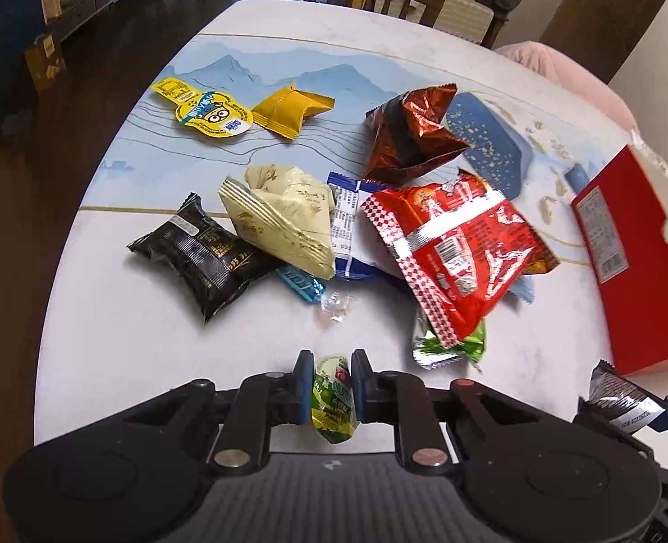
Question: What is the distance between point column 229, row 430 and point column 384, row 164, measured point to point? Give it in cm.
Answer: 20.4 centimeters.

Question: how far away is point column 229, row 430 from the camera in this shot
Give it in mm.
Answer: 68 millimeters.

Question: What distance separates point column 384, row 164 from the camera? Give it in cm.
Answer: 22.9 centimeters.

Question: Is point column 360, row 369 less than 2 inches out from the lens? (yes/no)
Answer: No.

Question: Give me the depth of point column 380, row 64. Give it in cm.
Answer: 35.6 centimeters.

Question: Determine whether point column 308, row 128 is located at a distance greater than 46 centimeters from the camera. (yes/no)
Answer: No.

